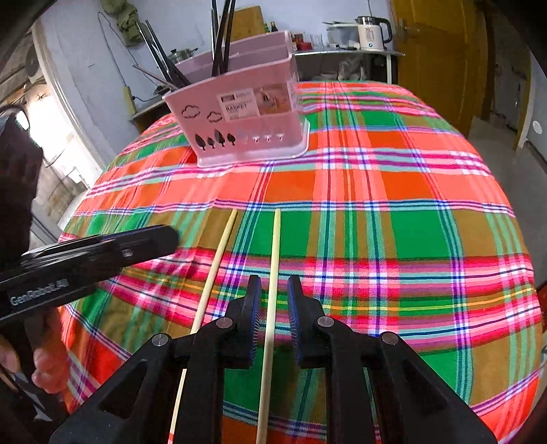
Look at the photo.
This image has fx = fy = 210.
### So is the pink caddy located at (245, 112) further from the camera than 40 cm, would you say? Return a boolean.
False

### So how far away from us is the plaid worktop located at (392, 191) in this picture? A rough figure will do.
About 16 cm

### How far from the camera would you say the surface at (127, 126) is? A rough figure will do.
About 109 cm

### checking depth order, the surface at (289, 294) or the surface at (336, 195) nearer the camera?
The surface at (289, 294)

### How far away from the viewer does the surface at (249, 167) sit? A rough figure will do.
About 23 cm

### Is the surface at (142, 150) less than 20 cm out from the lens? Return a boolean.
False

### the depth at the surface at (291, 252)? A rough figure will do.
About 15 cm

